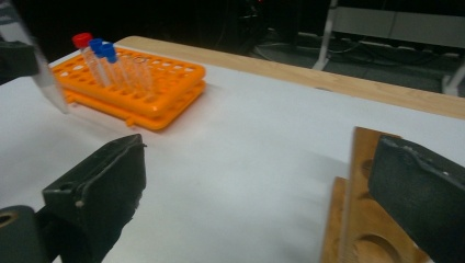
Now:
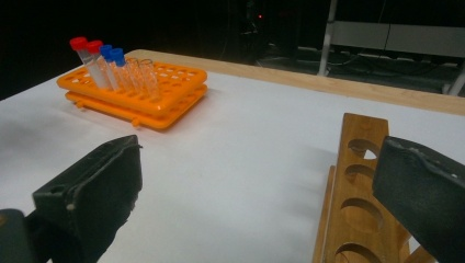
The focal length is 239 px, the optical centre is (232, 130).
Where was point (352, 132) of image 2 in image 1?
[364, 150]
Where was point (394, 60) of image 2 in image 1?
[395, 49]
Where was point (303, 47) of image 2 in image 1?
[303, 33]
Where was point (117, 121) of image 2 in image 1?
[111, 118]
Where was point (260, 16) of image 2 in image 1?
[260, 0]
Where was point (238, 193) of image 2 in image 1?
[238, 204]
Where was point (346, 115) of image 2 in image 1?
[357, 129]
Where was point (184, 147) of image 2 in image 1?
[182, 150]
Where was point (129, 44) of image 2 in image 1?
[123, 26]
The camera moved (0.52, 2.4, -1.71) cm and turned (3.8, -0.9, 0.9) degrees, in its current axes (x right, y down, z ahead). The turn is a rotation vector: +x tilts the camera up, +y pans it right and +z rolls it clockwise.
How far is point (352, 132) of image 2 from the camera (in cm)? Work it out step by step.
In image 1: (364, 150)
Lens distortion: small
With the camera's turn undone = (364, 150) rotated by (-3.8, 0.9, -0.9) degrees = (370, 164)
Disparity in y = 164 - 132 = 32 px
Pixels from centre = 164 - 130 = 34 px
Depth = (focal length * move down - pixels from centre * move ahead) / disparity = (239 * 2.4 - 34 * (-1.71)) / 32 = (573.6 - (-58.14)) / 32 = 631.74 / 32 = 19.7 cm
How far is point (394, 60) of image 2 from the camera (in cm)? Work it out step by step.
In image 1: (395, 49)
Lens distortion: small
With the camera's turn undone = (395, 49) rotated by (-3.8, 0.9, -0.9) degrees = (396, 63)
Disparity in y = 63 - 60 = 3 px, too small to triangulate
Depth by eye ~ 184.0 cm
